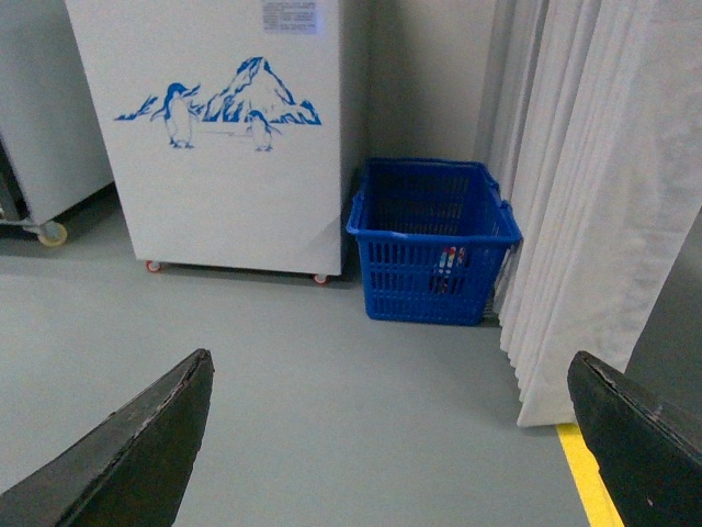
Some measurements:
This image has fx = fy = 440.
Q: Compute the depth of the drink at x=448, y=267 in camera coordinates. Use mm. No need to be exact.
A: 876
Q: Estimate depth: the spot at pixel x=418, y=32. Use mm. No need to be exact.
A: 1063
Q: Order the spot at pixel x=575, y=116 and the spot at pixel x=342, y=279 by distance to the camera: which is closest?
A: spot at pixel x=575, y=116
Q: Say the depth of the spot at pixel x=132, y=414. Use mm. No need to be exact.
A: 77
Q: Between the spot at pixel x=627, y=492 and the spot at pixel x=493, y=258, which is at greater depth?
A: spot at pixel x=493, y=258
